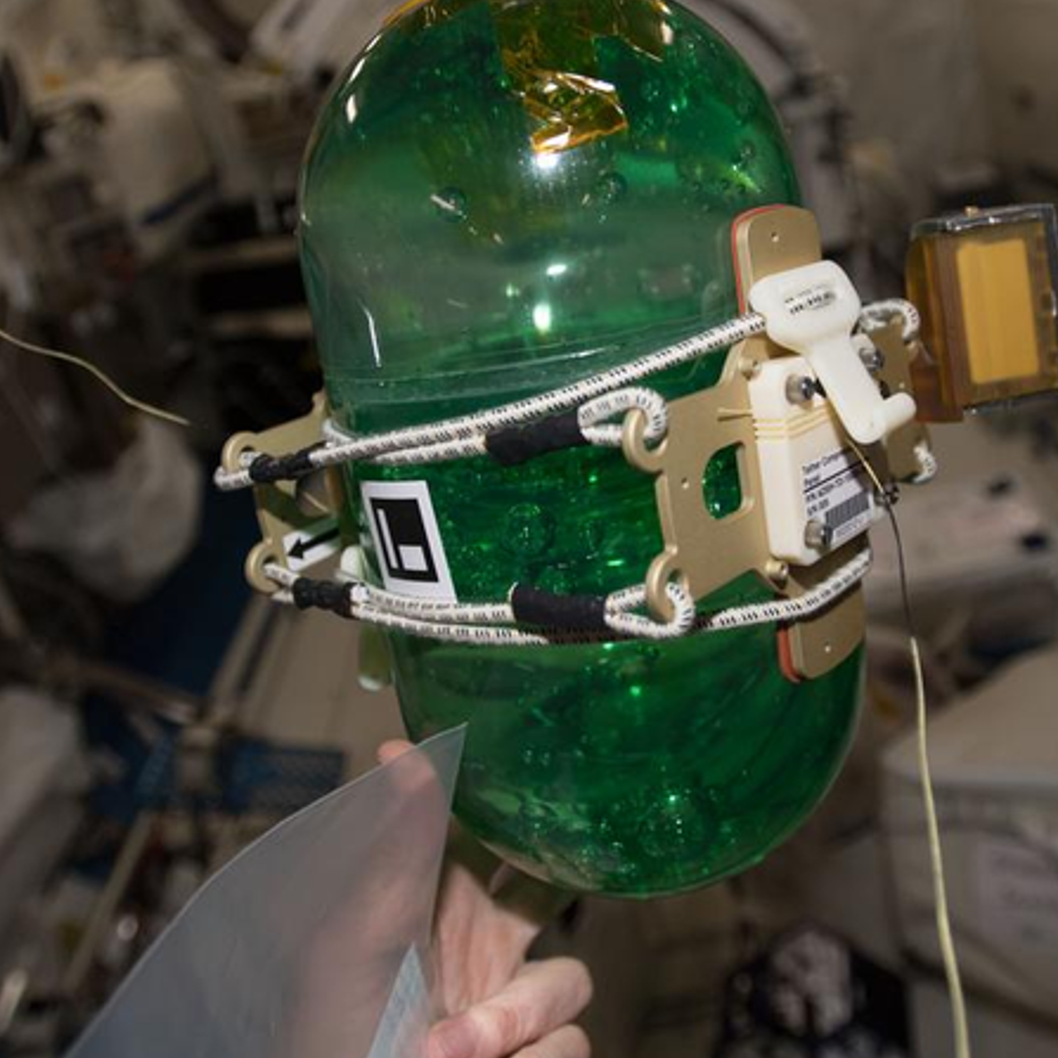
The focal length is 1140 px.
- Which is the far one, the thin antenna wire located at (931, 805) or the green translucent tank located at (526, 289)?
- the green translucent tank
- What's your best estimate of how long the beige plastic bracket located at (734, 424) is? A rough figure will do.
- 15cm
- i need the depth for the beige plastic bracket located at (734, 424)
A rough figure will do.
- 37cm
